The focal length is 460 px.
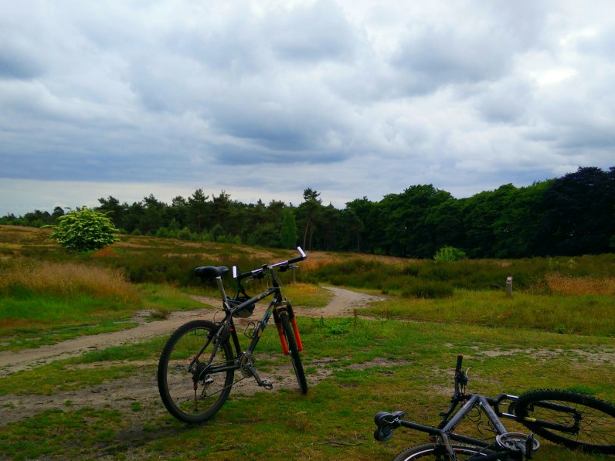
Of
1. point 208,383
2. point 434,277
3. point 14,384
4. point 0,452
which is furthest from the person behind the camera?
point 434,277

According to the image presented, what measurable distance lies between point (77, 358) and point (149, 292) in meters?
11.6

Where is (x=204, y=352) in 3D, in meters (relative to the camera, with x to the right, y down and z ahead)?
(-1.03, 1.22, 4.48)

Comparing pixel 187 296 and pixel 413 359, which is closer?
pixel 413 359

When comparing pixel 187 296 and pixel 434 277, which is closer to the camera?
pixel 187 296

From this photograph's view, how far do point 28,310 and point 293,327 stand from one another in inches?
371

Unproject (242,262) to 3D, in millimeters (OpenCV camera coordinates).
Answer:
(-3894, 1985, 27550)

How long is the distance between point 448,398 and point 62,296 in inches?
477

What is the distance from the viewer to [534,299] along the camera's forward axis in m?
16.2

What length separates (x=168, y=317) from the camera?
13.0 metres

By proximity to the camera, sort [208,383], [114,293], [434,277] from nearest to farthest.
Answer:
[208,383], [114,293], [434,277]

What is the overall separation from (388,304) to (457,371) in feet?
45.0

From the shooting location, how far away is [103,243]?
1145 inches

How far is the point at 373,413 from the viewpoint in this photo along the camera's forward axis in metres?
4.56

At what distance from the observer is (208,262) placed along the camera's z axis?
26861 mm

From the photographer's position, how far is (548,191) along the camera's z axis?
194ft

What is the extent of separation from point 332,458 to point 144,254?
3118 cm

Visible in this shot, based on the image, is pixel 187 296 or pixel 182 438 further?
pixel 187 296

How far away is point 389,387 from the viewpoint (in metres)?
5.58

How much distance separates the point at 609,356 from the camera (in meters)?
8.04

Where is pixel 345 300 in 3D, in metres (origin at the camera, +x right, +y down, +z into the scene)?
(1.56, 2.94, 19.16)

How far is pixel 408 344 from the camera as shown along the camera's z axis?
846 centimetres

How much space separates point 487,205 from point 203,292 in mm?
61628
